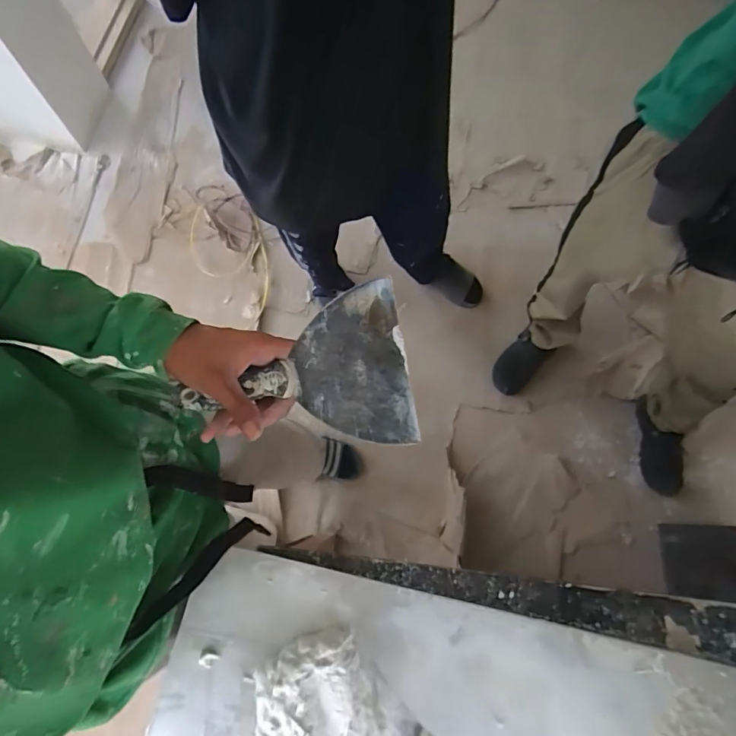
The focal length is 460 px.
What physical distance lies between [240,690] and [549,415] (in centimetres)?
115.3

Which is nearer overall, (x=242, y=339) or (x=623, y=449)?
(x=242, y=339)

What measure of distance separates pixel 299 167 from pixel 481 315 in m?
0.86

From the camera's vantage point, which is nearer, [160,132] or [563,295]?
[563,295]

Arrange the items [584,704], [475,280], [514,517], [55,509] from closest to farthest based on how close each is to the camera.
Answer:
1. [55,509]
2. [584,704]
3. [514,517]
4. [475,280]

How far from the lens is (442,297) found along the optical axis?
147.0 cm

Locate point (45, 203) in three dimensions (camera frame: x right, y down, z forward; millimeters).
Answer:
(-1160, -592, 1664)

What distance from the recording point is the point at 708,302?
0.77 meters

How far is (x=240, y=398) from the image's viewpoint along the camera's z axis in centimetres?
38.6

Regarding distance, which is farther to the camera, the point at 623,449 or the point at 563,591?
the point at 623,449

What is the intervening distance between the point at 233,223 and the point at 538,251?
1.01 metres

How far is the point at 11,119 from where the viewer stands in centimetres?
150.7

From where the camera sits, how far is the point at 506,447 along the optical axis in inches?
53.26

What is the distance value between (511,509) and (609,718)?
842 mm

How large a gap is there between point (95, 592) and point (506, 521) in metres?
1.16

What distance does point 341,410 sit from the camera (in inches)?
15.84

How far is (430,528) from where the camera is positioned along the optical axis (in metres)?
1.26

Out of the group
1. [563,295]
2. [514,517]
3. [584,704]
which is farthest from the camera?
[514,517]

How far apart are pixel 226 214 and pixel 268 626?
1.40 m

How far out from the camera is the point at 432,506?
4.190 ft

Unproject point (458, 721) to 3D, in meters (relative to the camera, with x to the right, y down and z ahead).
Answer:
(0.092, 0.362, 0.475)

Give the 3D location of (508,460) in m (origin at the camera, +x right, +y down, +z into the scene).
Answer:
(0.406, 0.267, 1.339)

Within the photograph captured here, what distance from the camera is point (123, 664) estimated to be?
0.42 meters
